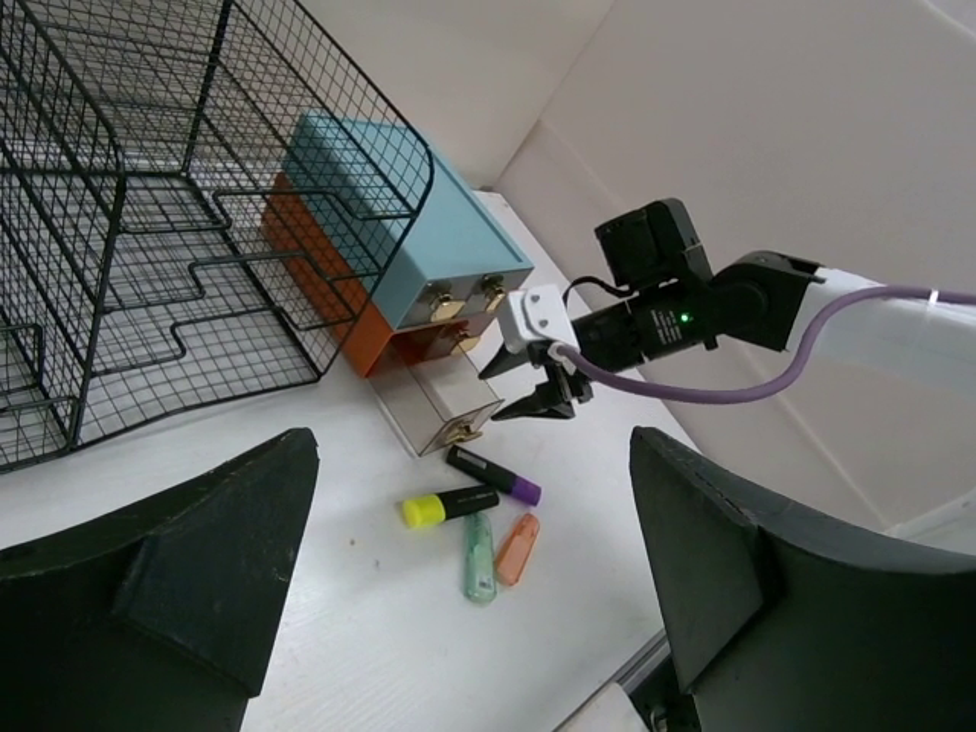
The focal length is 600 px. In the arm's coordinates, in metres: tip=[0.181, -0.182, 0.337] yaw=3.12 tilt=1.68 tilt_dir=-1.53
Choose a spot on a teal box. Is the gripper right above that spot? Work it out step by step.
Teal box: pixel (452, 267)
Where the gripper would land: below the image
Error right in the image ≈ 0.073 m
Error up in the image ≈ 0.372 m
Image right, in the arm's axes = (cos(yaw), sin(yaw)) = (cos(3.12), sin(3.12)) = (-1.000, 0.022)
Image up, in the arm's axes = (-sin(yaw), cos(yaw)) = (-0.022, -1.000)
Move = error right × image right + error up × image up = 0.073 × (-1.000, 0.022) + 0.372 × (-0.022, -1.000) = (-0.081, -0.370) m
Target = tip + move = (0.181, -0.182) + (-0.081, -0.370) = (0.100, -0.552) m
Distance to move = √((-0.081)² + (-0.370)²) = 0.379 m
Lined up (within 0.02 m)? 0.379 ≥ 0.02, so no
